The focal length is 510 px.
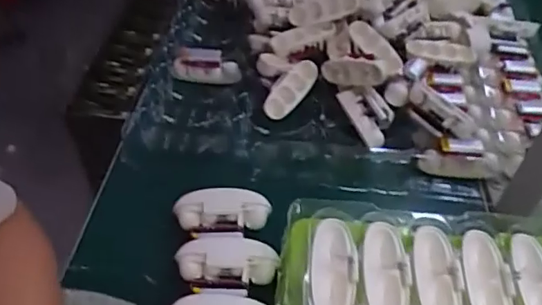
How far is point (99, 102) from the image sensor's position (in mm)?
1257

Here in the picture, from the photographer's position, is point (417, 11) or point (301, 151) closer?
point (301, 151)

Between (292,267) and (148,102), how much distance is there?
19.9 cm

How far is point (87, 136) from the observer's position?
1.284 m

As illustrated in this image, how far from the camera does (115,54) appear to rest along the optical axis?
1.463m

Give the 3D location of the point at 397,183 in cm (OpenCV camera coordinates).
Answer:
(10.0, 2.4, 39.9)

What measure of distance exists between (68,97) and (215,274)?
1133 mm

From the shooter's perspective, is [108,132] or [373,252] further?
[108,132]

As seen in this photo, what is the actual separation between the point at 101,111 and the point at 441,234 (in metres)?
1.057

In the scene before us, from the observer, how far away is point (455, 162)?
40.2cm

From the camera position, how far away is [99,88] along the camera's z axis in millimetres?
1342

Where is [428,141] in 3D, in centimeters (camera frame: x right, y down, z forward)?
(13.2, -0.9, 42.4)

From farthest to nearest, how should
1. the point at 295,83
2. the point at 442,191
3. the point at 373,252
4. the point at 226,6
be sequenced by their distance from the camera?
the point at 226,6 → the point at 295,83 → the point at 442,191 → the point at 373,252

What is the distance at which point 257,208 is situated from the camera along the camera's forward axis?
0.359 metres

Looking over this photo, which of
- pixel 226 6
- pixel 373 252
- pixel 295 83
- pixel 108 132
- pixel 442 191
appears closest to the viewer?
pixel 373 252

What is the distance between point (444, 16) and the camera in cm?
50.8

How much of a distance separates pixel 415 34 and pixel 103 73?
104.7 cm

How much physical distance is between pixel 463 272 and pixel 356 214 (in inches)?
2.88

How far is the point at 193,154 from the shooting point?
0.414 m

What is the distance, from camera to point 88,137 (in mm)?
1287

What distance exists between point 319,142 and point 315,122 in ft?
0.059

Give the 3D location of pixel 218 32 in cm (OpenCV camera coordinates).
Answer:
(-5.4, -12.4, 53.1)

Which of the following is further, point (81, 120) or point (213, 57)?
point (81, 120)
